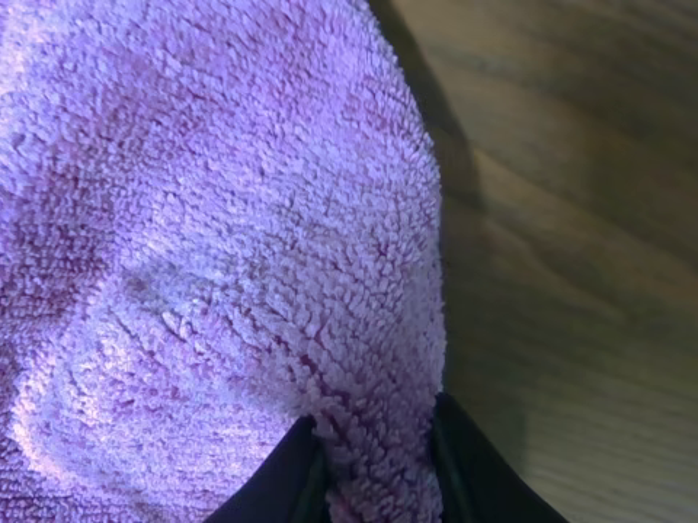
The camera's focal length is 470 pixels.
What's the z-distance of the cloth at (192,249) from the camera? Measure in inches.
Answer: 4.9 in
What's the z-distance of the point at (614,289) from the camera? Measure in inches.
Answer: 5.1 in
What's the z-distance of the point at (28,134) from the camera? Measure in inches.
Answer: 5.0 in
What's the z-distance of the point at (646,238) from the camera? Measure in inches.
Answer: 5.1 in
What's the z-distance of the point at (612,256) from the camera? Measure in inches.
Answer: 5.1 in
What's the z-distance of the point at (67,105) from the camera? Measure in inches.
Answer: 4.9 in
